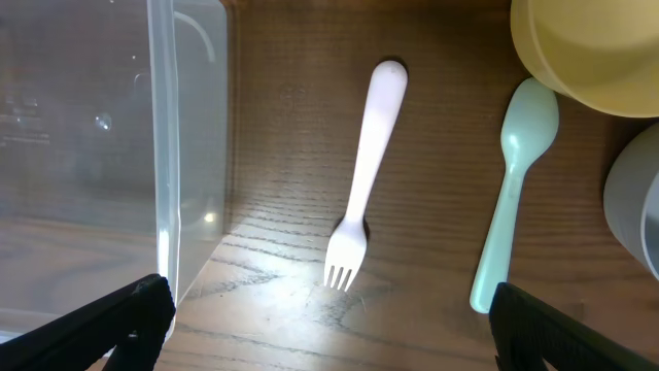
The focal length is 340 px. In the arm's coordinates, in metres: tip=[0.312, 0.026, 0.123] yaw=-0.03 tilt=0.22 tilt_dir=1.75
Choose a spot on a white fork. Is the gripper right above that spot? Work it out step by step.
White fork: pixel (359, 176)
Spot straight below the gripper: (336, 194)
Error right in the image ≈ 0.016 m
Error up in the image ≈ 0.013 m
Image right, in the arm's axes = (cos(yaw), sin(yaw)) = (cos(-0.03), sin(-0.03)) = (1.000, -0.030)
Image up, in the arm's axes = (-sin(yaw), cos(yaw)) = (0.030, 1.000)
Move = error right × image right + error up × image up = 0.016 × (1.000, -0.030) + 0.013 × (0.030, 1.000) = (0.016, 0.013) m
Goal = tip + move = (0.312, 0.026) + (0.016, 0.013) = (0.328, 0.039) m
Distance to move = √(0.016² + 0.013²) = 0.021 m
Lined up (within 0.02 m)? 0.021 ≥ 0.02, so no
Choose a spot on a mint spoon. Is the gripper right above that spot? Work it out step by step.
Mint spoon: pixel (515, 186)
Spot straight below the gripper: (336, 194)
Error right in the image ≈ 0.115 m
Error up in the image ≈ 0.009 m
Image right, in the arm's axes = (cos(yaw), sin(yaw)) = (cos(-0.03), sin(-0.03)) = (1.000, -0.030)
Image up, in the arm's axes = (-sin(yaw), cos(yaw)) = (0.030, 1.000)
Move = error right × image right + error up × image up = 0.115 × (1.000, -0.030) + 0.009 × (0.030, 1.000) = (0.115, 0.006) m
Goal = tip + move = (0.312, 0.026) + (0.115, 0.006) = (0.427, 0.032) m
Distance to move = √(0.115² + 0.006²) = 0.115 m
Lined up (within 0.02 m)? 0.115 ≥ 0.02, so no
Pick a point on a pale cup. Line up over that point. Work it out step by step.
Pale cup: pixel (642, 206)
Spot straight below the gripper: (336, 194)
Error right in the image ≈ 0.160 m
Error up in the image ≈ 0.009 m, ignoring height (the point only appears below the landing spot because of the viewpoint)
Image right, in the arm's axes = (cos(yaw), sin(yaw)) = (cos(-0.03), sin(-0.03)) = (1.000, -0.030)
Image up, in the arm's axes = (-sin(yaw), cos(yaw)) = (0.030, 1.000)
Move = error right × image right + error up × image up = 0.160 × (1.000, -0.030) + 0.009 × (0.030, 1.000) = (0.160, 0.004) m
Goal = tip + move = (0.312, 0.026) + (0.160, 0.004) = (0.472, 0.030) m
Distance to move = √(0.160² + 0.004²) = 0.160 m
Lined up before the move (within 0.02 m)? 0.160 ≥ 0.02, so no
